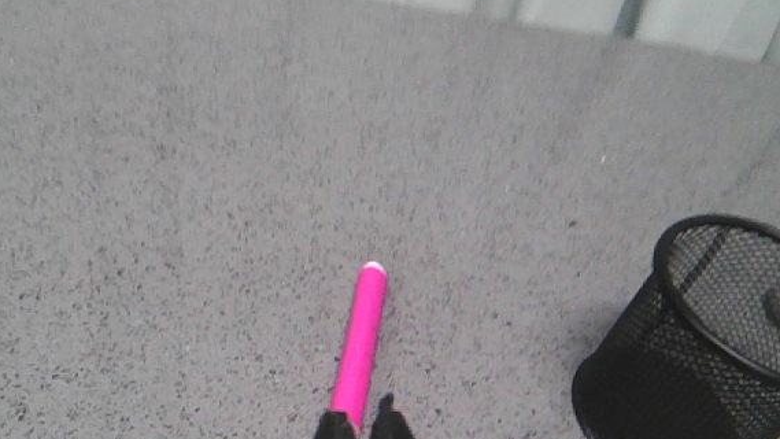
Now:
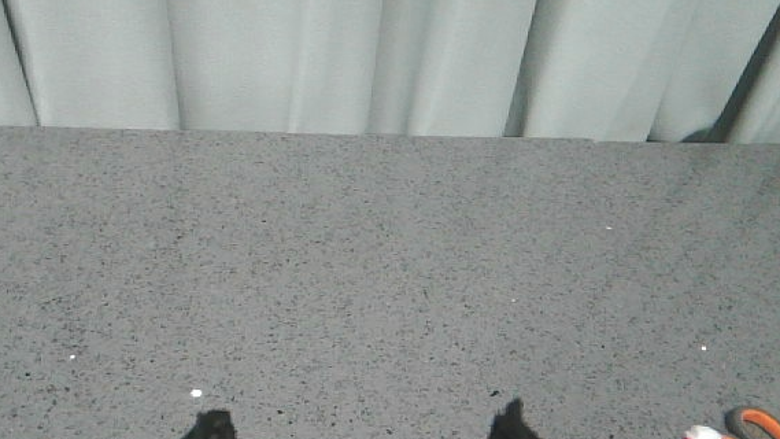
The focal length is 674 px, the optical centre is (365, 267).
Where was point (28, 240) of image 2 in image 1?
[153, 45]
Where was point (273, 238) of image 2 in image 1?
[373, 78]
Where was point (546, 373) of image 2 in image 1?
[627, 221]
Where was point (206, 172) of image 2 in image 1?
[317, 20]
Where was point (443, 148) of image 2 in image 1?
[548, 35]
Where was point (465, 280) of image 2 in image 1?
[555, 138]
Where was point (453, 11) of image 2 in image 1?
out of view
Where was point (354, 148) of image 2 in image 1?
[459, 23]
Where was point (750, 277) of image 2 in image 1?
out of view
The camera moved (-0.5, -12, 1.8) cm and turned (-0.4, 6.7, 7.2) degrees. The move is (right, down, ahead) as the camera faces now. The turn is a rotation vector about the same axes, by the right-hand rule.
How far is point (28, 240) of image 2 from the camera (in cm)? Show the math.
In image 1: (153, 45)
Lens distortion: small
With the camera's turn undone = (153, 45) rotated by (0.4, -6.7, -7.2) degrees = (34, 64)
Shift in y = 64 - 240 = -176 px
Pixels from centre = 64 - 267 = -203 px
Depth = (focal length * move down - pixels from centre * move ahead) / shift = (674 * (-12) - (-203) * 1.8) / (-176) = (-8088 - (-365.4)) / (-176) = -7722.6 / (-176) = 43.9 cm
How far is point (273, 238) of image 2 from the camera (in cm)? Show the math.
In image 1: (373, 78)
Lens distortion: small
With the camera's turn undone = (373, 78) rotated by (0.4, -6.7, -7.2) degrees = (270, 77)
Shift in y = 77 - 238 = -161 px
Pixels from centre = 77 - 267 = -190 px
Depth = (focal length * move down - pixels from centre * move ahead) / shift = (674 * (-12) - (-190) * 1.8) / (-161) = (-8088 - (-342)) / (-161) = -7746 / (-161) = 48.1 cm
